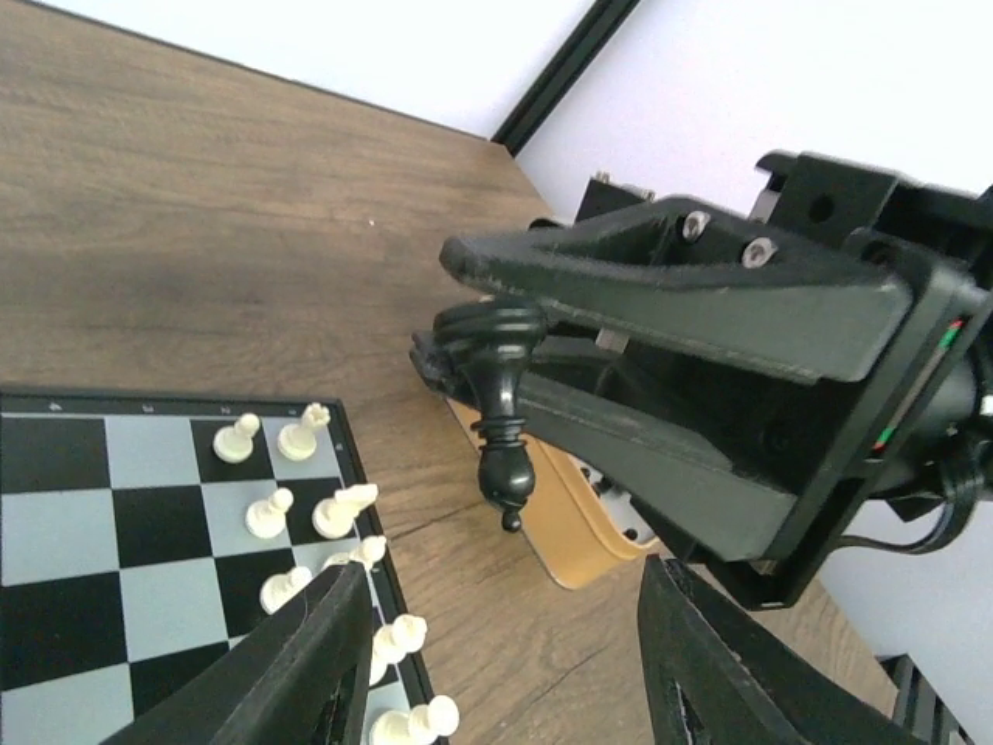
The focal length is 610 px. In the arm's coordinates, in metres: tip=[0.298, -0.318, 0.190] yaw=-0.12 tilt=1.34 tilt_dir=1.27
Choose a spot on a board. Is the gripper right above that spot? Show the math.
Board: pixel (135, 570)
Where the gripper would land: below the image
Gap right in the image ≈ -0.040 m
Gap up in the image ≈ 0.067 m
Image right, in the arm's axes = (cos(yaw), sin(yaw)) = (cos(-0.12), sin(-0.12)) = (0.993, -0.120)
Image up, in the arm's axes = (-sin(yaw), cos(yaw)) = (0.120, 0.993)
Move = gap right × image right + gap up × image up = -0.040 × (0.993, -0.120) + 0.067 × (0.120, 0.993) = (-0.032, 0.071) m
New position = tip + move = (0.298, -0.318) + (-0.032, 0.071) = (0.266, -0.247) m
Length of the move = √((-0.032)² + 0.071²) = 0.078 m
Lined up (within 0.02 m)? 0.078 ≥ 0.02, so no
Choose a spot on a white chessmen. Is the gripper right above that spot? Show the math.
White chessmen: pixel (298, 441)
Where the gripper would land: below the image
Gap right in the image ≈ -0.003 m
Gap up in the image ≈ 0.142 m
Image right, in the arm's axes = (cos(yaw), sin(yaw)) = (cos(-0.12), sin(-0.12)) = (0.993, -0.120)
Image up, in the arm's axes = (-sin(yaw), cos(yaw)) = (0.120, 0.993)
Move = gap right × image right + gap up × image up = -0.003 × (0.993, -0.120) + 0.142 × (0.120, 0.993) = (0.014, 0.141) m
New position = tip + move = (0.298, -0.318) + (0.014, 0.141) = (0.312, -0.177) m
Length of the move = √(0.014² + 0.141²) = 0.142 m
Lined up (within 0.02 m)? 0.142 ≥ 0.02, so no
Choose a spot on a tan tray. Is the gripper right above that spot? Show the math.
Tan tray: pixel (570, 531)
Where the gripper would land: below the image
Gap right in the image ≈ 0.159 m
Gap up in the image ≈ 0.155 m
Image right, in the arm's axes = (cos(yaw), sin(yaw)) = (cos(-0.12), sin(-0.12)) = (0.993, -0.120)
Image up, in the arm's axes = (-sin(yaw), cos(yaw)) = (0.120, 0.993)
Move = gap right × image right + gap up × image up = 0.159 × (0.993, -0.120) + 0.155 × (0.120, 0.993) = (0.176, 0.135) m
New position = tip + move = (0.298, -0.318) + (0.176, 0.135) = (0.474, -0.183) m
Length of the move = √(0.176² + 0.135²) = 0.222 m
Lined up (within 0.02 m)? 0.222 ≥ 0.02, so no
